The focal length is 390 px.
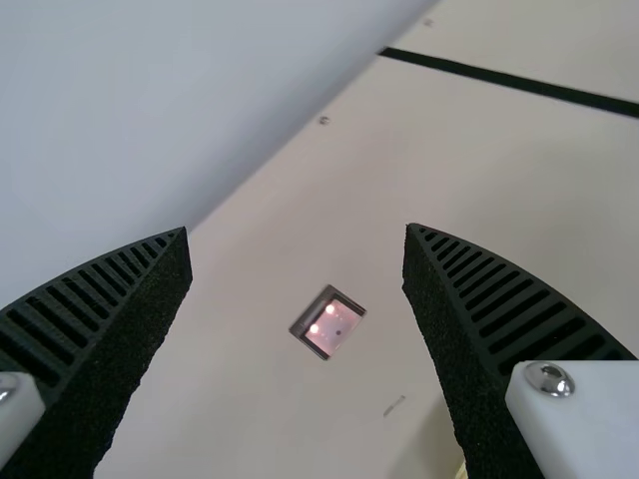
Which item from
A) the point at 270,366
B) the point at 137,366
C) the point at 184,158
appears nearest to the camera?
the point at 137,366

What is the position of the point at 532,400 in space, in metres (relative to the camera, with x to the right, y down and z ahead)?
(0.036, 0.028, 0.065)

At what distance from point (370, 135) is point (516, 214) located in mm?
209

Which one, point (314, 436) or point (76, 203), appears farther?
point (76, 203)

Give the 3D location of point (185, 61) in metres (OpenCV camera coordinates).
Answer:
(-0.155, -0.199, 0.447)

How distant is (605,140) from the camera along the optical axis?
0.419m

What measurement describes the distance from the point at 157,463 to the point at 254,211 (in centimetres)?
28.2

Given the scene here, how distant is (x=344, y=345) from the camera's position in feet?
1.185

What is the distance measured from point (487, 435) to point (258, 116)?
53.0cm

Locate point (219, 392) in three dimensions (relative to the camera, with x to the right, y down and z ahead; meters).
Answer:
(-0.094, 0.150, 0.365)

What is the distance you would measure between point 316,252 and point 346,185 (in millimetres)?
99

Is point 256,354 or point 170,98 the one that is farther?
point 170,98

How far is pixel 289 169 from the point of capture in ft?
1.701

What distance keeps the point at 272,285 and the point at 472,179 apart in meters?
0.251

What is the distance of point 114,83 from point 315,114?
30.2 cm

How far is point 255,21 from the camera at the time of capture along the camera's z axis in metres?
0.485

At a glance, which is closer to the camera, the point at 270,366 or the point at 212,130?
the point at 270,366

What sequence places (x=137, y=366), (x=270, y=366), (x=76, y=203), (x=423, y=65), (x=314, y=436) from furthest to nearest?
(x=423, y=65) > (x=76, y=203) > (x=270, y=366) > (x=314, y=436) > (x=137, y=366)

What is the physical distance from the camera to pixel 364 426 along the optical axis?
0.318 meters

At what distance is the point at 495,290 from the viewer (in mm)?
97

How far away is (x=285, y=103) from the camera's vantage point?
22.51 inches

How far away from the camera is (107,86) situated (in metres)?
0.400

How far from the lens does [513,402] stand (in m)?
0.067
